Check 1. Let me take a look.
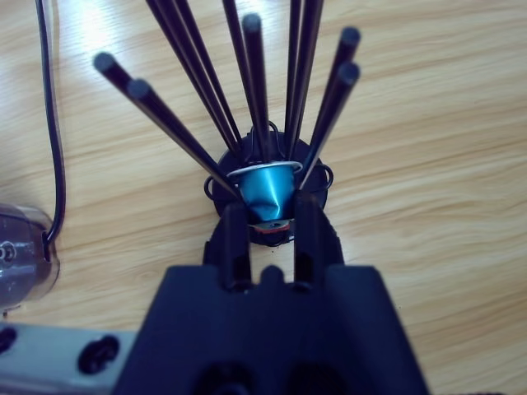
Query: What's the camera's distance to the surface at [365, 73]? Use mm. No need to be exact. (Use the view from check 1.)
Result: 252 millimeters.
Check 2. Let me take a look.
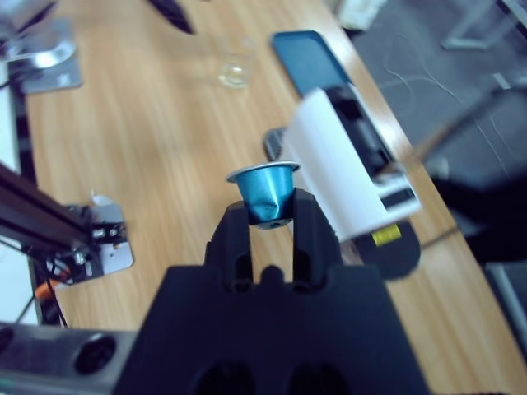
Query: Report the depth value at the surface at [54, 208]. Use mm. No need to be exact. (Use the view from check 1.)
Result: 241 millimeters.
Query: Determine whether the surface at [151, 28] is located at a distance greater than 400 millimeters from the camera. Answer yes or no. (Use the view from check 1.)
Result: No.
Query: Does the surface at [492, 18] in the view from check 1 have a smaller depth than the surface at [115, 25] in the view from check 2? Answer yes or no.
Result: Yes.
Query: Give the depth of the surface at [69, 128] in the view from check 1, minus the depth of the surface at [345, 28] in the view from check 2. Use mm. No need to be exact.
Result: -1274 millimeters.
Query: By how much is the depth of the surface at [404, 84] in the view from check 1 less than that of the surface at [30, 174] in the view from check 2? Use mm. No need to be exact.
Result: 142 millimeters.
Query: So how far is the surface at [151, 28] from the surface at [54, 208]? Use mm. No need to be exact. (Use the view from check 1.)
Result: 215 millimeters.
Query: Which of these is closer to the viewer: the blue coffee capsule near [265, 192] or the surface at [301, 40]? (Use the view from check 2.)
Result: The blue coffee capsule near [265, 192].
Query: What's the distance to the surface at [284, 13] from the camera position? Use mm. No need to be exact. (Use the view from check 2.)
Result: 687 millimeters.
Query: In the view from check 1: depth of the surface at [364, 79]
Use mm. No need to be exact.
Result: 251 millimeters.
